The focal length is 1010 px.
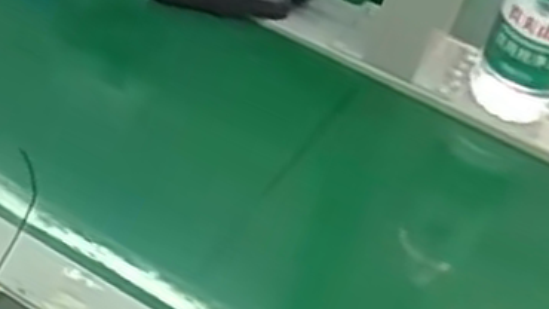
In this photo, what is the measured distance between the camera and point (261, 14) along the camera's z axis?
2.623 ft

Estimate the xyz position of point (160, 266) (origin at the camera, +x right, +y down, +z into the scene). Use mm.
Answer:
(-109, 108, 969)

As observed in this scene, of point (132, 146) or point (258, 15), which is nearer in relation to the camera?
point (258, 15)

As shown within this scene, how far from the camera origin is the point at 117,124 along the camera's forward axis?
3.079 ft

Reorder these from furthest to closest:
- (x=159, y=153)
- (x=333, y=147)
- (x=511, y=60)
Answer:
1. (x=159, y=153)
2. (x=333, y=147)
3. (x=511, y=60)

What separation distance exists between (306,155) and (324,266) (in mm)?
102

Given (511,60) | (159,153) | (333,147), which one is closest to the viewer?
(511,60)

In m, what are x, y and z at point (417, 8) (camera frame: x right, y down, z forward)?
(0.100, -0.104, 0.733)

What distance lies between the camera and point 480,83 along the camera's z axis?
0.775 meters

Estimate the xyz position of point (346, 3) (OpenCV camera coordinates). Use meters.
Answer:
(0.058, -0.123, 0.837)

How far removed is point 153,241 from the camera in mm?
970

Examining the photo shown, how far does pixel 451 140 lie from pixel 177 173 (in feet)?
0.886

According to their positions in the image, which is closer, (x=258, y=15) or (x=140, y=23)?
(x=258, y=15)

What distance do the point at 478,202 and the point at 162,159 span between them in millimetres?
293

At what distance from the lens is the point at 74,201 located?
97.6 cm

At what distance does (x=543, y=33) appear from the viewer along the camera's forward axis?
71.3 cm

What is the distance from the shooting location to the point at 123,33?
88.8 cm

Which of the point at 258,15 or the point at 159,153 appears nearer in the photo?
the point at 258,15

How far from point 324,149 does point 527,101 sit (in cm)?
16.9

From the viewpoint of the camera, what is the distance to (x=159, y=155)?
37.08 inches

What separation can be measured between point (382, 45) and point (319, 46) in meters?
0.061

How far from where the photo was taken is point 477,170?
0.803 metres

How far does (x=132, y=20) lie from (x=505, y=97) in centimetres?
32.0
